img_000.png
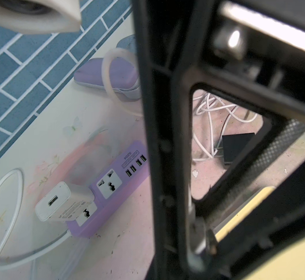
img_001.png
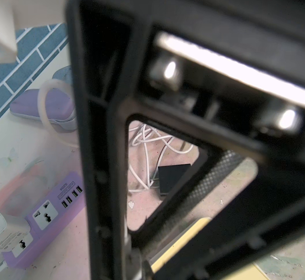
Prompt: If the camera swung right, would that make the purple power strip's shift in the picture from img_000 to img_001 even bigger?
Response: yes

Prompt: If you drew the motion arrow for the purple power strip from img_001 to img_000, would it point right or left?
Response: right

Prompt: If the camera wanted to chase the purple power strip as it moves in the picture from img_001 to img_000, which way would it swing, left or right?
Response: right

